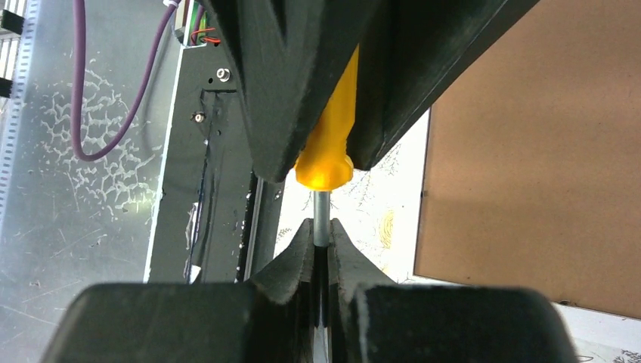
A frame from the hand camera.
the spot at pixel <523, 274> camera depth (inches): 8.2
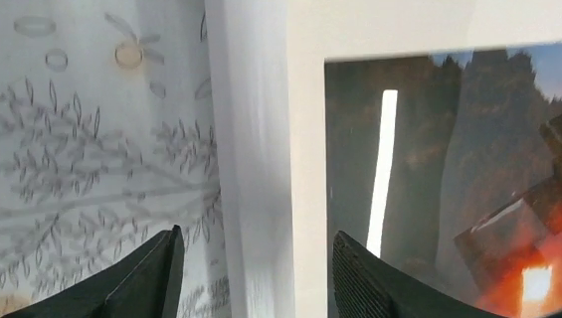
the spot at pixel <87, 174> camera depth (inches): 5.8
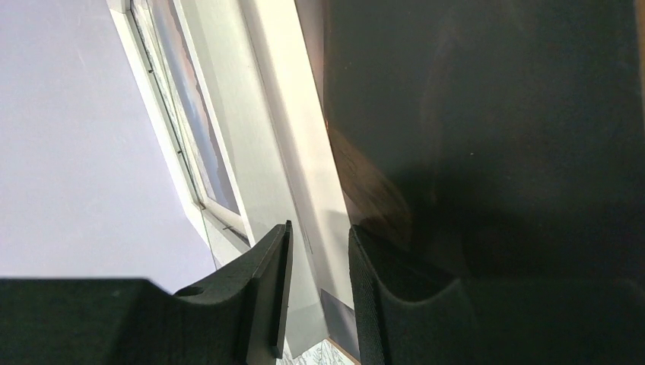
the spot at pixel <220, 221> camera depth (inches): 15.6
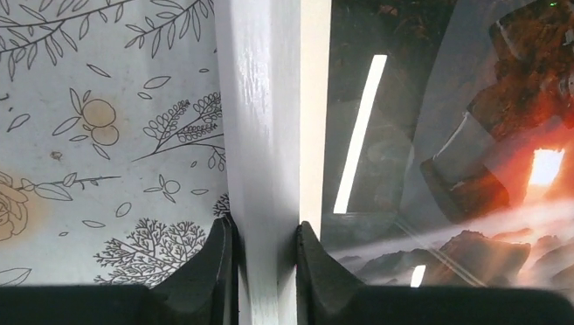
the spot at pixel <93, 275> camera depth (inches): 5.7
